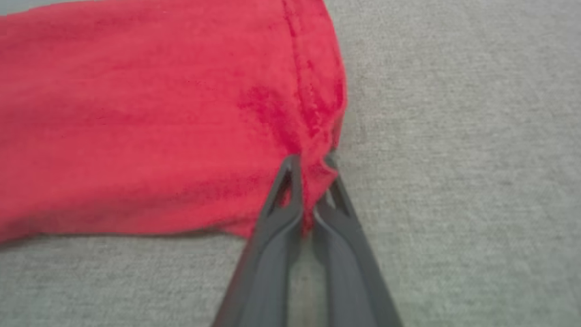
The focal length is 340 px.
Question: distance from camera to point (73, 295) (cm)?
Answer: 10.3 cm

Question: distance from camera to point (236, 107) (cm)?
Answer: 12.5 cm

Question: distance from camera to point (181, 134) (cm)?
Answer: 12.1 cm

Question: distance from camera to point (219, 204) (cm)?
Answer: 10.8 cm

Question: distance from camera to point (84, 320) (cm)?
Answer: 9.9 cm

Question: distance from camera to point (538, 178) (cm)?
Answer: 10.7 cm

